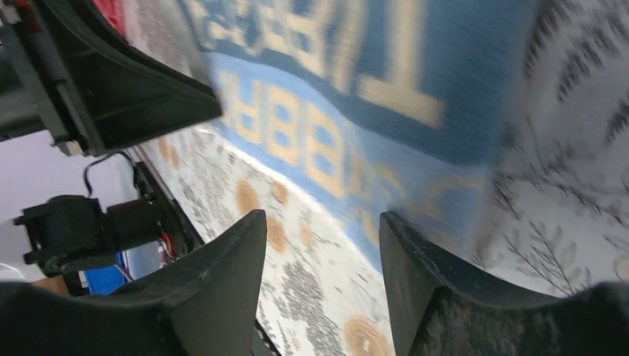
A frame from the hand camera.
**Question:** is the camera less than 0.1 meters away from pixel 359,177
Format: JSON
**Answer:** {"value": false}

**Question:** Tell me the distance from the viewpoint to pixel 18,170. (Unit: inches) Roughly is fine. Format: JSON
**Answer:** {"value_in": 26}

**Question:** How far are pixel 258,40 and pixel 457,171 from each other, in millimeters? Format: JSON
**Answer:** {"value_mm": 131}

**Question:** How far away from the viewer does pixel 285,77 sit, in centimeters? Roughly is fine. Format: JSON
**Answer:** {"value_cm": 20}

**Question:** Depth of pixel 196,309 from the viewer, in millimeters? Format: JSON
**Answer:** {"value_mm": 70}

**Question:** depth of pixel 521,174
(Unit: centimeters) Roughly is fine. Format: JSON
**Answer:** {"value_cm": 13}

